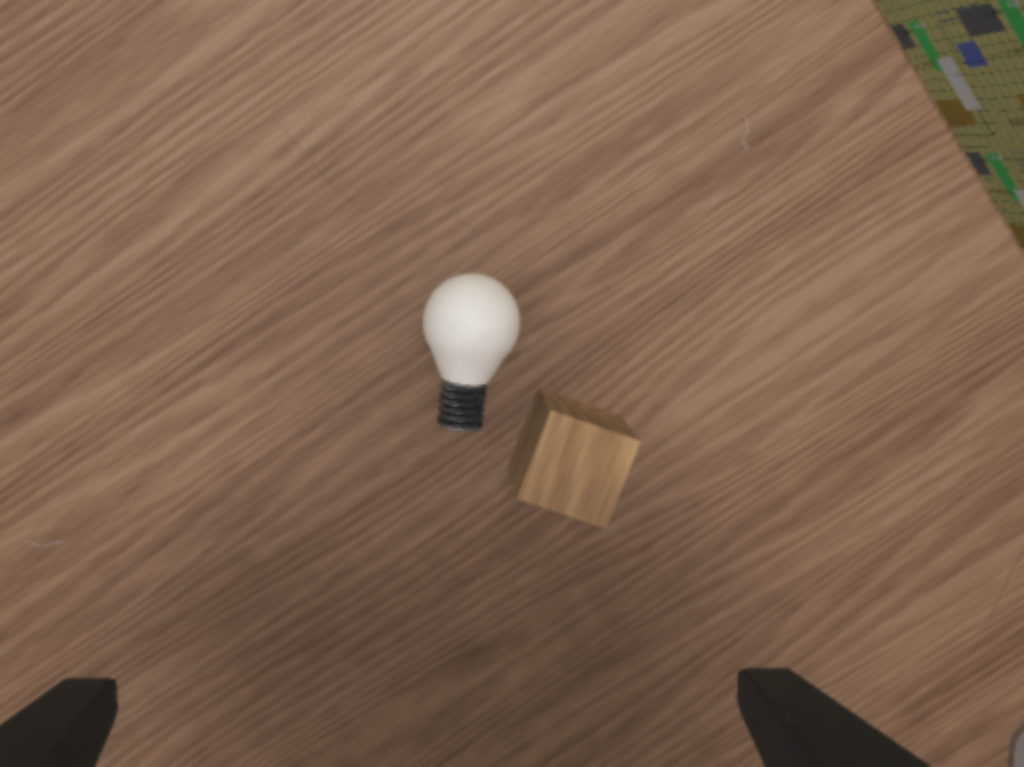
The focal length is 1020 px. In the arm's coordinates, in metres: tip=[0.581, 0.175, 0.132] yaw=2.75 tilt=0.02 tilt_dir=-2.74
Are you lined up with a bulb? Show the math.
Bulb: at (469, 343)
Where the gripper would land: (417, 380)
Offset right in the image: about 0.015 m
Offset up in the image: about 0.017 m
Image right, in the arm's axes = (cos(yaw), sin(yaw)) = (cos(2.75), sin(2.75)) = (-0.924, 0.382)
Image up, in the arm's axes = (-sin(yaw), cos(yaw)) = (-0.382, -0.924)
Move = offset right * image right + offset up * image up = 0.015 * (-0.924, 0.382) + 0.017 * (-0.382, -0.924) = (-0.020, -0.010) m
Goal = tip + move = (0.581, 0.175) + (-0.020, -0.010) = (0.561, 0.165) m
Distance to move = sqrt((-0.020)^2 + (-0.010)^2) = 0.022 m
Lined up (within 0.02 m)? 0.022 >= 0.02, so no
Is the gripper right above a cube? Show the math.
Cube: at (572, 457)
Where the gripper would land: (417, 380)
Offset right in the image: about 0.043 m
Offset up in the image: about -0.016 m
Image right, in the arm's axes = (cos(yaw), sin(yaw)) = (cos(2.75), sin(2.75)) = (-0.924, 0.382)
Image up, in the arm's axes = (-sin(yaw), cos(yaw)) = (-0.382, -0.924)
Move = offset right * image right + offset up * image up = 0.043 * (-0.924, 0.382) + (-0.016) * (-0.382, -0.924) = (-0.034, 0.031) m
Goal = tip + move = (0.581, 0.175) + (-0.034, 0.031) = (0.547, 0.206) m
Distance to move = sqrt((-0.034)^2 + 0.031^2) = 0.046 m
Lined up (within 0.02 m)? 0.046 >= 0.02, so no
